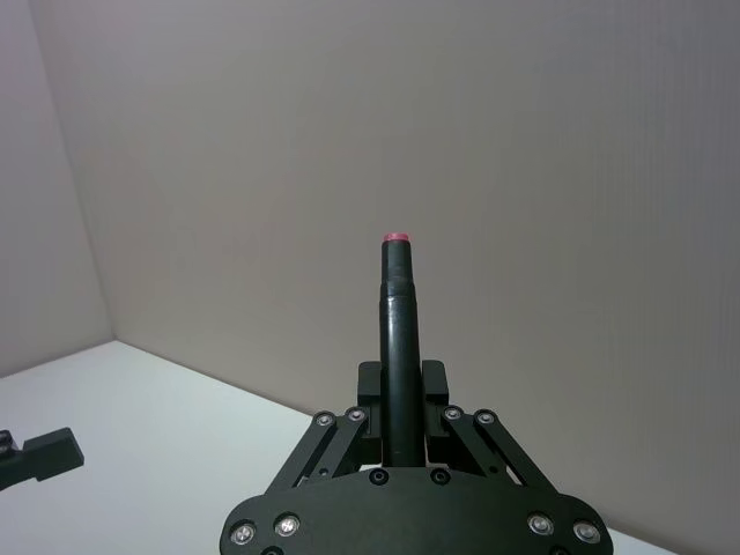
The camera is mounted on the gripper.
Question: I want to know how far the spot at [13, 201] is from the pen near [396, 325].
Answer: 0.773 m

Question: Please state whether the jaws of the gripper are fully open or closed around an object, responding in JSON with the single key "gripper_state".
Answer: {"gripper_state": "closed"}

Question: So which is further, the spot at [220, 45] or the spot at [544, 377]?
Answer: the spot at [220, 45]

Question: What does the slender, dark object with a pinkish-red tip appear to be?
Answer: A marker or pen

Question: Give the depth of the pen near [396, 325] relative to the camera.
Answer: 0.171 m

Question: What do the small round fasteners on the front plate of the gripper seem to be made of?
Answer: Metal

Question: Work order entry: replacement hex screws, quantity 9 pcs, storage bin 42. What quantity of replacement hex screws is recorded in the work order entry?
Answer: 9 pcs

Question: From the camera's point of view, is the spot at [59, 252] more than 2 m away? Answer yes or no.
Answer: no

